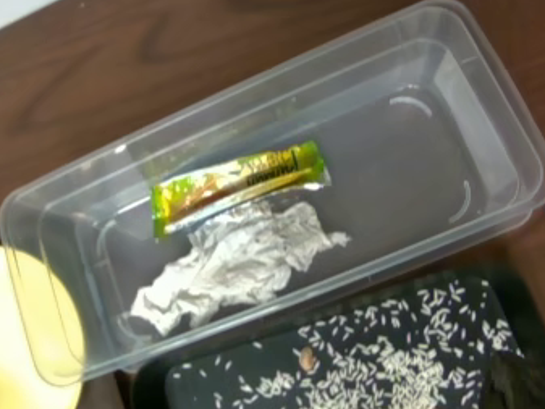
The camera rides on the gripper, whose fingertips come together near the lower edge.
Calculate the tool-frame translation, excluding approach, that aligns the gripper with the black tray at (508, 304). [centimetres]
19.4 cm to the right; 13.5 cm down
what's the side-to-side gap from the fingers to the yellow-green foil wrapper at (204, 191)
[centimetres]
1.0 cm to the left
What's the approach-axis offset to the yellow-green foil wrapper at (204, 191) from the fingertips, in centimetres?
29.4 cm
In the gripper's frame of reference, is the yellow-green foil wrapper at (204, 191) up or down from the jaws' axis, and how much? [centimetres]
8.6 cm down
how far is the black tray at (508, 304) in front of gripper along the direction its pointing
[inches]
8.6 in
